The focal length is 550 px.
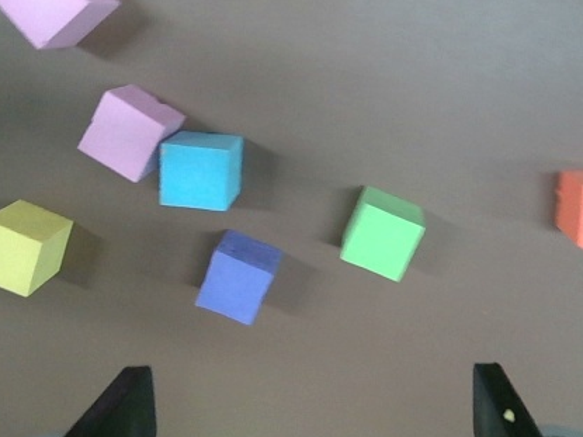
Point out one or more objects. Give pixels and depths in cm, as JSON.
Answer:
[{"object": "green cube", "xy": [384, 235], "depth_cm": 49.4}]

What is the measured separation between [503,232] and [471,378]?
0.577ft

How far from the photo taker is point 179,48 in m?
0.52

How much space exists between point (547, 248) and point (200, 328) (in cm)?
38.1

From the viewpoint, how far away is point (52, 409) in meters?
0.69

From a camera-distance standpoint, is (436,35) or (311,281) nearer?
(436,35)

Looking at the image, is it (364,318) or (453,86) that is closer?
(453,86)

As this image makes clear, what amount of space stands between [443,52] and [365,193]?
152mm

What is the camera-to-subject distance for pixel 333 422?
0.65 metres

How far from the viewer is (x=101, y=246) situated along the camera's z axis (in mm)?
605

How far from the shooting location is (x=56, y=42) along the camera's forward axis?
1.621 ft

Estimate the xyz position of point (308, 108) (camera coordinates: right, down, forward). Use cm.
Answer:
(1.7, -10.6, 52.3)

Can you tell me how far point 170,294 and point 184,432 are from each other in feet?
0.59

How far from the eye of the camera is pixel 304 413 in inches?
25.40

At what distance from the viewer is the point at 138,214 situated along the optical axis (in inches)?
23.10

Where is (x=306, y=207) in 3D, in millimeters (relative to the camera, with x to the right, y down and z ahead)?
(17, -12, 558)

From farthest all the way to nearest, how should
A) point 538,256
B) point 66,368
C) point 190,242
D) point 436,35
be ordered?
point 66,368
point 190,242
point 538,256
point 436,35

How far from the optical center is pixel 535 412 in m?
0.60
